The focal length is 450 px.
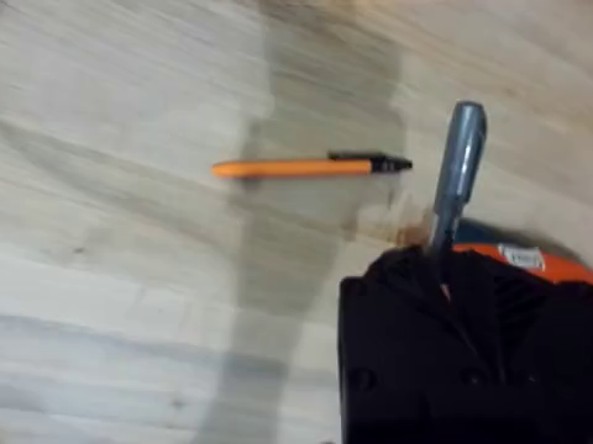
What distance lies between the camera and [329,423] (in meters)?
0.438

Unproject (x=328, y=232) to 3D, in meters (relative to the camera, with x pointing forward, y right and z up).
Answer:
(0.356, 0.025, -0.008)

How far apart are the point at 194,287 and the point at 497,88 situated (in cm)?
27.7

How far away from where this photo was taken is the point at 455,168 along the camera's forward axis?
0.174 meters

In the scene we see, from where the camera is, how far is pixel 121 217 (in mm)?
326

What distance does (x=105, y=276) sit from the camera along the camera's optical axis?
34.2cm

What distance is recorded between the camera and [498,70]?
0.324m

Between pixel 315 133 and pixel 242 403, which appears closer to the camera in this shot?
pixel 315 133

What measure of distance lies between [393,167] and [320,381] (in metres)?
0.213

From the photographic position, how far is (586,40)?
32.4cm

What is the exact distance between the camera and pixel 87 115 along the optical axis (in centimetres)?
29.6

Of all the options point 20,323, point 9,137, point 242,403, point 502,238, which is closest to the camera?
point 9,137

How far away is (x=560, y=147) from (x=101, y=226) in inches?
14.19

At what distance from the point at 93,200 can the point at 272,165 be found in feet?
0.405

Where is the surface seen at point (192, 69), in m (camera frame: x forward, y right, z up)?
(0.294, -0.066, 0.097)

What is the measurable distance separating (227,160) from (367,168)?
10.1 centimetres

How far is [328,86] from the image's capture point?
31.0 centimetres

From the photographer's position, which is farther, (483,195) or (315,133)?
(483,195)

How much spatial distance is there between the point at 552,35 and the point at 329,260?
0.784ft

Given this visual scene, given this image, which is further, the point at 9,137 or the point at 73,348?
the point at 73,348

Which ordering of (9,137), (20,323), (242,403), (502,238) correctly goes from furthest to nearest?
(242,403), (502,238), (20,323), (9,137)

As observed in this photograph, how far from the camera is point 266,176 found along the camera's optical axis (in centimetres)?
33.0

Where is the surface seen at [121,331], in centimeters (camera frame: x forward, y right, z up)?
(36.3, -13.5, -8.5)
